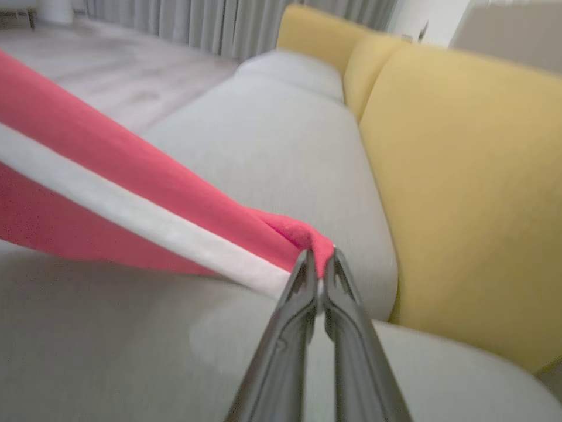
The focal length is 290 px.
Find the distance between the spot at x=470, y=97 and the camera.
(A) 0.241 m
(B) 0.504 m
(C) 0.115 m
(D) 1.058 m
(B)
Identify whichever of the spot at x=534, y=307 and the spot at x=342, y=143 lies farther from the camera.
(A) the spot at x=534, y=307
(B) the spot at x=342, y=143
(B)
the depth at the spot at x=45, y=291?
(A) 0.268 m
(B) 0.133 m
(A)
